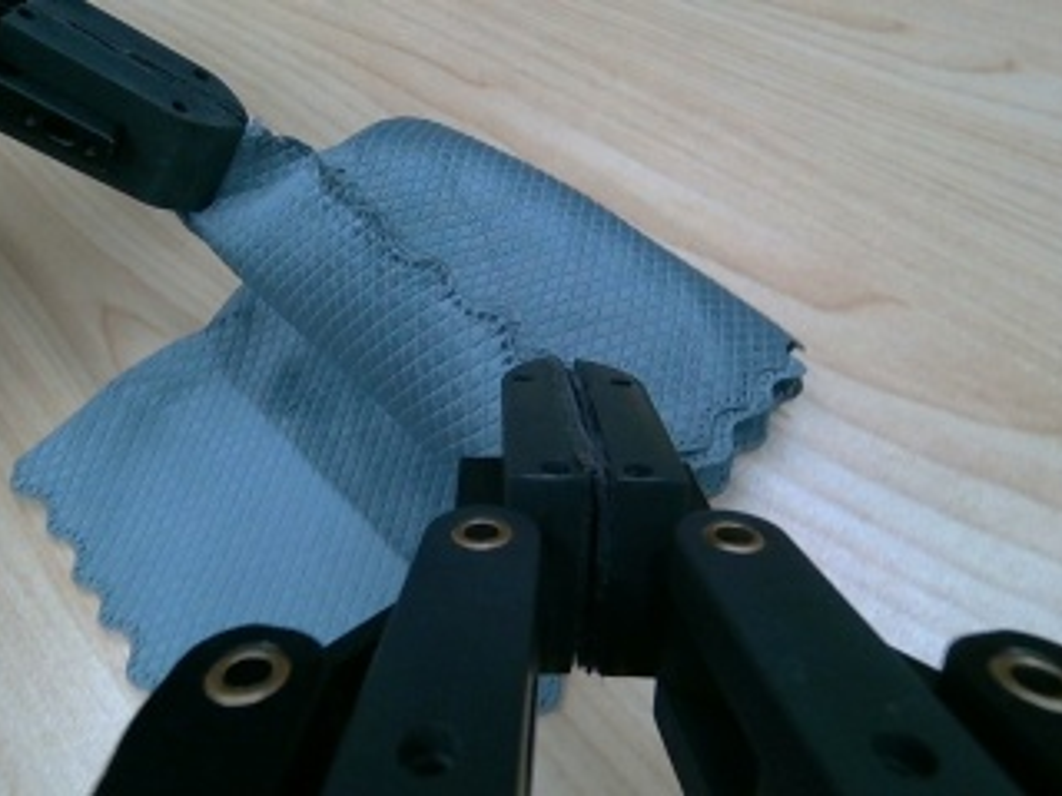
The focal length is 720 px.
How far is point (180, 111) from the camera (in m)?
0.132
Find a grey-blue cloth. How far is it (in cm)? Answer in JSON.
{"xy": [240, 482], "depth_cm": 15.8}
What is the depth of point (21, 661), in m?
0.146
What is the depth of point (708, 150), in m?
0.199
